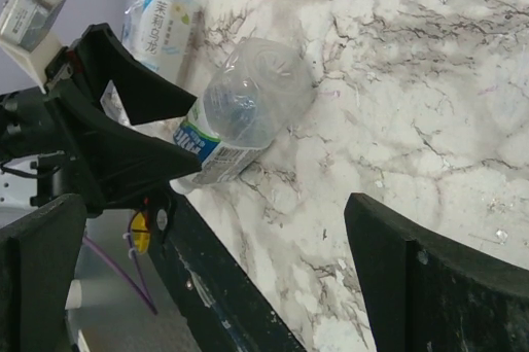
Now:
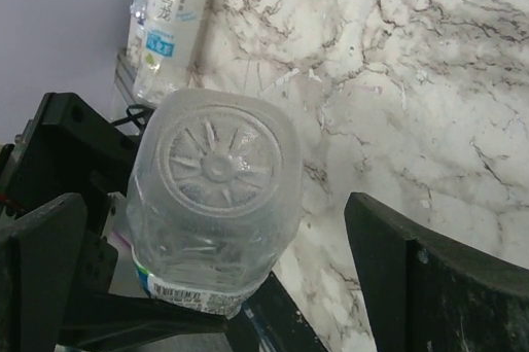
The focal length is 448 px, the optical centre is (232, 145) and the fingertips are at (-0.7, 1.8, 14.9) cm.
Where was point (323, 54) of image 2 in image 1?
[290, 70]
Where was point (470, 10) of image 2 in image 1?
[405, 19]
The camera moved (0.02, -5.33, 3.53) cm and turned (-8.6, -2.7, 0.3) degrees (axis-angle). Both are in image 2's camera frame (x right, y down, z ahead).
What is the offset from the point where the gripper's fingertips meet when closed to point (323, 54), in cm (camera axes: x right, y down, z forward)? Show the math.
Match in image 1: (290, 70)
Lens distortion: small
With the camera's turn undone = (290, 70) rotated by (8.6, 2.7, -0.3) degrees = (314, -3)
Parallax in y = -3 - 54 = -57 px
Pixels from centre = -3 - 145 = -148 px
Depth = (focal length * move down - pixels from centre * move ahead) / parallax = (448 * (-5.33) - (-148) * 3.53) / (-57) = (-2387.84 - (-522.44)) / (-57) = -1865.4 / (-57) = 32.7 cm
Right of the camera = (x - centre x) * depth / focal length = (323 - 232) * 32.7 / 448 = 6.6 cm
Down from the camera = (y - centre y) * depth / focal length = (54 - 145) * 32.7 / 448 = -6.6 cm
Offset = (right, down, depth) - fingertips = (6.6, -6.6, 32.7) - (-0.7, 1.8, 14.9) = (7.3, -8.4, 17.8) cm
Between the fingers? no
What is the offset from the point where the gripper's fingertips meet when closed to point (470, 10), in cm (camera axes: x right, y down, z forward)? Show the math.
Match in image 1: (405, 19)
Lens distortion: small
With the camera's turn undone = (405, 19) rotated by (8.6, 2.7, -0.3) degrees = (440, -62)
Parallax in y = -62 - 10 = -72 px
Pixels from centre = -62 - 145 = -207 px
Depth = (focal length * move down - pixels from centre * move ahead) / parallax = (448 * (-5.33) - (-207) * 3.53) / (-72) = (-2387.84 - (-730.71)) / (-72) = -1657.13 / (-72) = 23.0 cm
Right of the camera = (x - centre x) * depth / focal length = (470 - 232) * 23.0 / 448 = 12.2 cm
Down from the camera = (y - centre y) * depth / focal length = (10 - 145) * 23.0 / 448 = -6.9 cm
Offset = (right, down, depth) - fingertips = (12.2, -6.9, 23.0) - (-0.7, 1.8, 14.9) = (12.9, -8.7, 8.1) cm
Between the fingers? no
